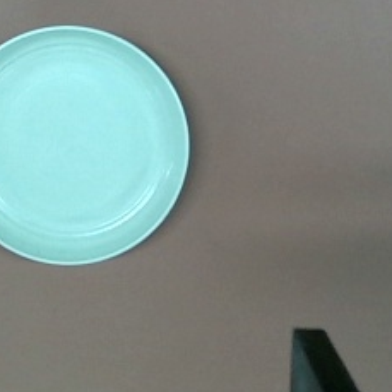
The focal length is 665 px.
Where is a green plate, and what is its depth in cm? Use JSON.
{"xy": [69, 142], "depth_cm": 56.4}
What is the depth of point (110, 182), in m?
0.568
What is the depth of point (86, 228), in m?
0.570
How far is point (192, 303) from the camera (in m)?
0.586
